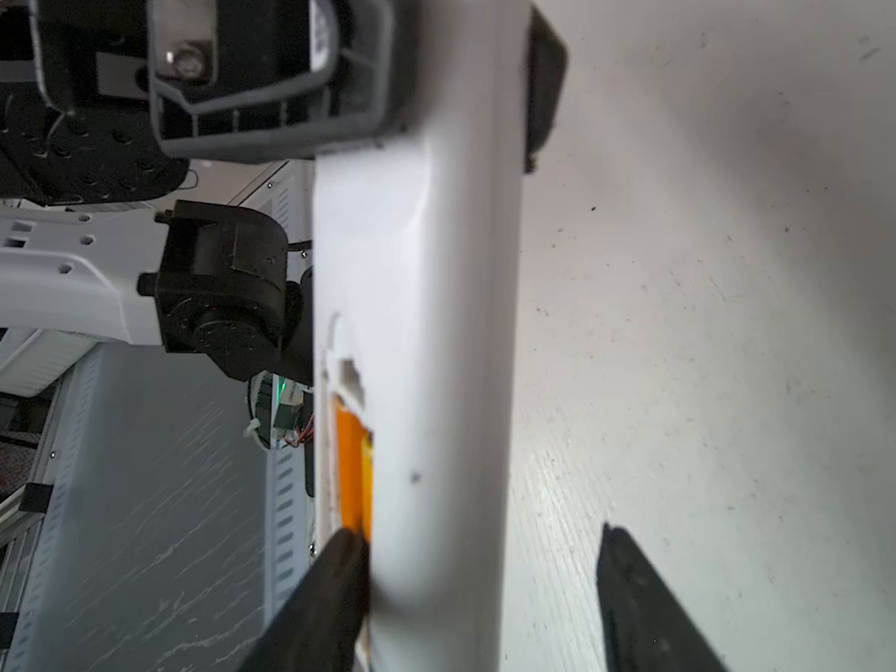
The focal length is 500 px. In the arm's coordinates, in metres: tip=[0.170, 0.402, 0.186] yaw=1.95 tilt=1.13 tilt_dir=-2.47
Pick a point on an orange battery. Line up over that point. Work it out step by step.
Orange battery: at (353, 469)
Going straight down, the gripper lands at: (476, 551)
Error right in the picture ≈ -0.012 m
Error up in the picture ≈ 0.011 m
Picture right, in the arm's axes = (cos(yaw), sin(yaw)) = (cos(1.95), sin(1.95)) = (-0.370, 0.929)
Picture up, in the arm's axes = (-sin(yaw), cos(yaw)) = (-0.929, -0.370)
Move = error right × picture right + error up × picture up = -0.012 × (-0.370, 0.929) + 0.011 × (-0.929, -0.370) = (-0.006, -0.015) m
New position = tip + move = (0.170, 0.402) + (-0.006, -0.015) = (0.164, 0.387) m
Distance to move = √((-0.006)² + (-0.015)²) = 0.016 m
Lined up to begin with (within 0.02 m)? 0.016 < 0.02, so yes
